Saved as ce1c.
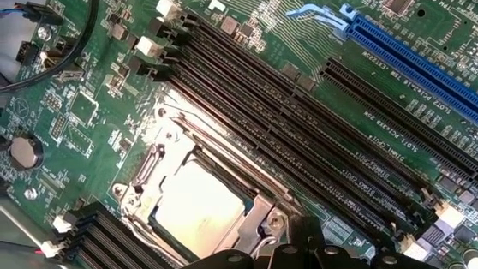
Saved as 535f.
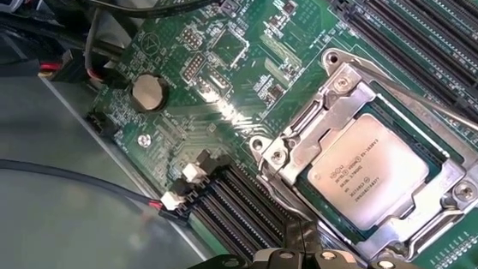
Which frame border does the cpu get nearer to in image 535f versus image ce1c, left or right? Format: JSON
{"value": "right"}
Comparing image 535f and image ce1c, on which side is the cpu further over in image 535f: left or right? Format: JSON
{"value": "right"}
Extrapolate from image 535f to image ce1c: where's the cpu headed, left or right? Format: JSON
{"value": "left"}
